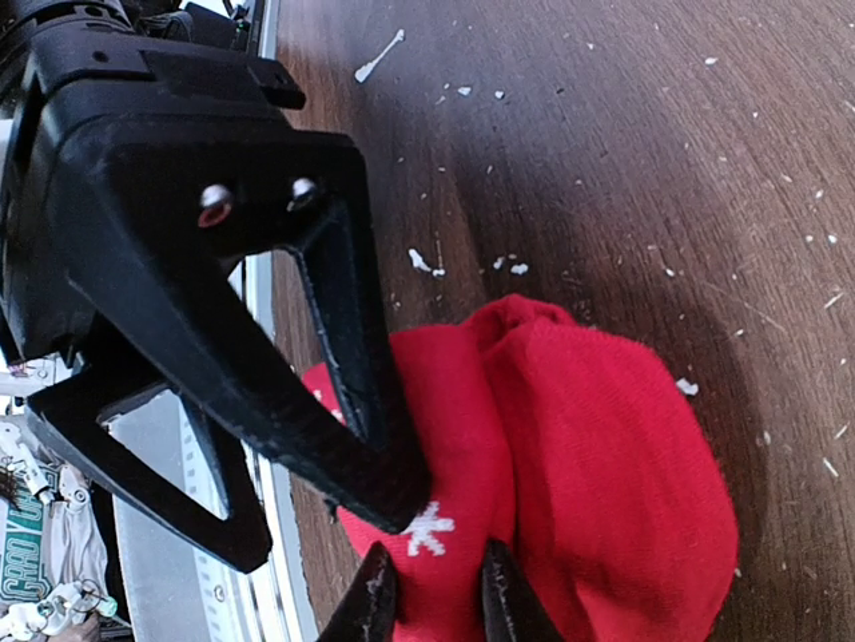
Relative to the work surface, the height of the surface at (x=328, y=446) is 5.2 cm.
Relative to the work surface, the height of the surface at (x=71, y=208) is 9.4 cm.
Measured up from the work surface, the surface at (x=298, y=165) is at 5.8 cm.
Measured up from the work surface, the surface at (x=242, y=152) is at 7.1 cm.
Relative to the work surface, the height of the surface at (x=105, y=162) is 9.1 cm.
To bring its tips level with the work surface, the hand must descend 1.8 cm.
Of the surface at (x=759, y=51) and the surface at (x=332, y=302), the surface at (x=759, y=51) is lower.
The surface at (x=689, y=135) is 0.0 cm above the work surface.
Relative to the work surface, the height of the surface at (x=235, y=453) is 3.9 cm.
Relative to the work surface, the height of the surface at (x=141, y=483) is 6.9 cm.
